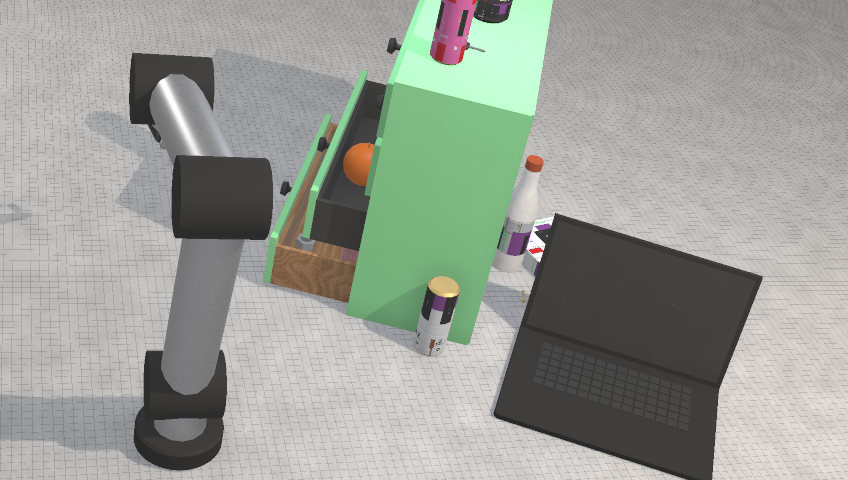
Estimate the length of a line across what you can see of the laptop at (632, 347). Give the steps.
Actual size: about 36.0 cm
Opposite edges: (601, 451), (663, 246)
Size in the image = sqrt((663 - 601)^2 + (451 - 246)^2) = 214 px
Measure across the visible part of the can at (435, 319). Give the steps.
Actual size: about 13.9 cm
Opposite edges: (427, 355), (446, 277)
Size in the image = sqrt((446 - 427)^2 + (355 - 277)^2) = 80 px
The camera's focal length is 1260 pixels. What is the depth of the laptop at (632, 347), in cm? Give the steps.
Depth = focal length * actual size / size in the image = 1260 * 36.0 / 214 = 212.0 cm
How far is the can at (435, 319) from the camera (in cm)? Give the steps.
Depth = focal length * actual size / size in the image = 1260 * 13.9 / 80 = 218.9 cm
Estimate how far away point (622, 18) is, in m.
3.396
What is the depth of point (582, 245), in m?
2.113
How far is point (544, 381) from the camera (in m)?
2.082
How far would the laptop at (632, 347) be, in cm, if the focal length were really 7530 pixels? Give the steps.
Depth = focal length * actual size / size in the image = 7530 * 36.0 / 214 = 1266.7 cm
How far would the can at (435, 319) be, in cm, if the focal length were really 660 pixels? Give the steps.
Depth = focal length * actual size / size in the image = 660 * 13.9 / 80 = 114.7 cm
